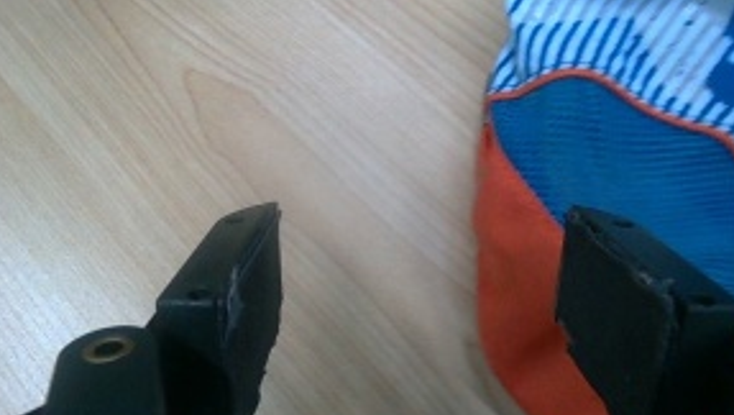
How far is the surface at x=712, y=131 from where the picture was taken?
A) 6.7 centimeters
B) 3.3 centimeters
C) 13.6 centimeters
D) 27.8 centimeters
C)
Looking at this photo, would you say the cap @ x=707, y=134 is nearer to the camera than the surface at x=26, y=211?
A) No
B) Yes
B)
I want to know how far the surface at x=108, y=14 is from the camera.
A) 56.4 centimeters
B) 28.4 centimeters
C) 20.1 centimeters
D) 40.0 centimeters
C)
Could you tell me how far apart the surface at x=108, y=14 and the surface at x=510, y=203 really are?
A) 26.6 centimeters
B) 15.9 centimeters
B)
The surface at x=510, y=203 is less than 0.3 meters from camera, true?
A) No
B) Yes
B)
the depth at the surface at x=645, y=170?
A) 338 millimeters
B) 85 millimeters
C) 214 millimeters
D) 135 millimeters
D)
